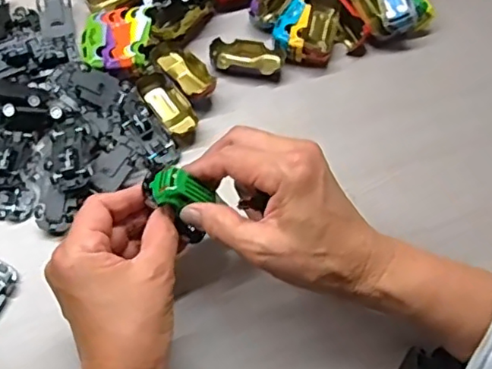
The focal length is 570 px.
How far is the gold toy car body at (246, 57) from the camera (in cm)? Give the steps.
Opposite edges: (209, 52), (283, 64)
Actual size ≈ 6.6 cm
Size in the image = √((283 − 209)² + (64 − 52)²) = 75 px
Distance from the camera = focal length × actual size / size in the image = 570 × 6.6 / 75 = 50.2 cm
